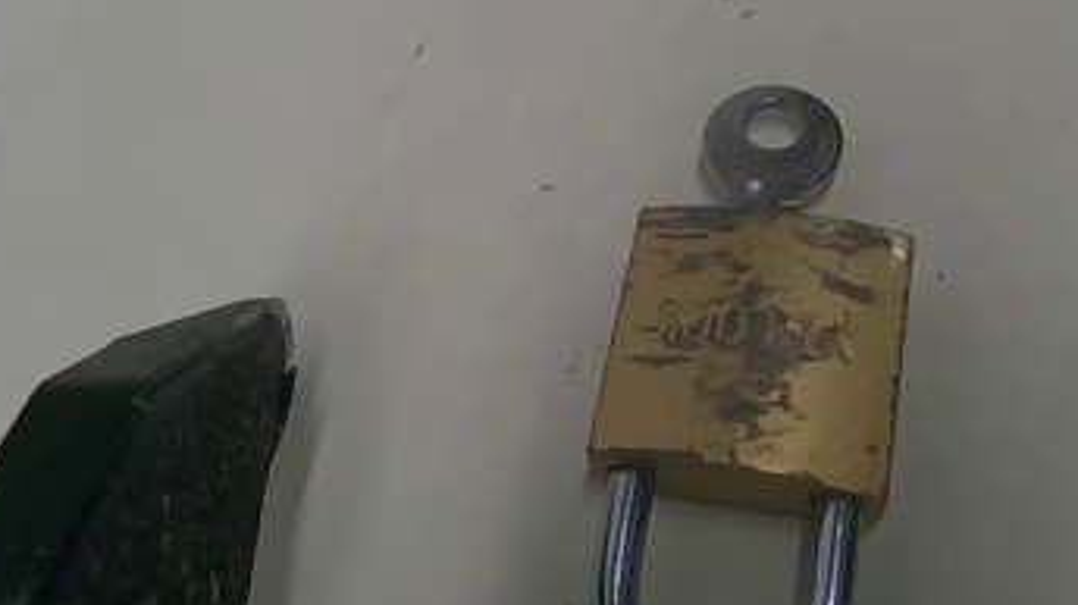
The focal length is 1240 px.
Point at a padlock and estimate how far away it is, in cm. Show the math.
Position in the image: (750, 377)
Edge pixels: (601, 381), (890, 439)
Span in the image = √((890 - 601)² + (439 - 381)²) = 295 px
Real span ≈ 2.2 cm
Depth = focal length × real span / span in the image = 1240 × 2.2 / 295 = 9.2 cm
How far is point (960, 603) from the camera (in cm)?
9.4
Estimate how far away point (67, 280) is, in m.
0.117
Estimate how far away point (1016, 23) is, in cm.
11.9
